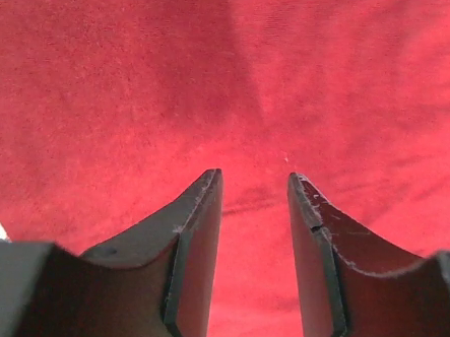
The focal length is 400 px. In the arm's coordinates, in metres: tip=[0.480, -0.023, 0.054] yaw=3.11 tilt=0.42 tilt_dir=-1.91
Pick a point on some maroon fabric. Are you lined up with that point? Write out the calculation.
Maroon fabric: pixel (374, 39)
Spot straight below the gripper: (244, 133)
Error right in the picture ≈ 0.055 m
Error up in the picture ≈ 0.043 m
Picture right, in the arm's axes = (cos(yaw), sin(yaw)) = (cos(3.11), sin(3.11)) = (-1.000, 0.032)
Picture up, in the arm's axes = (-sin(yaw), cos(yaw)) = (-0.032, -1.000)
Move = error right * picture right + error up * picture up = 0.055 * (-1.000, 0.032) + 0.043 * (-0.032, -1.000) = (-0.056, -0.041) m
New position = tip + move = (0.480, -0.023) + (-0.056, -0.041) = (0.424, -0.064) m
Length of the move = sqrt((-0.056)^2 + (-0.041)^2) = 0.069 m
Lined up (within 0.02 m)? 0.069 >= 0.02, so no
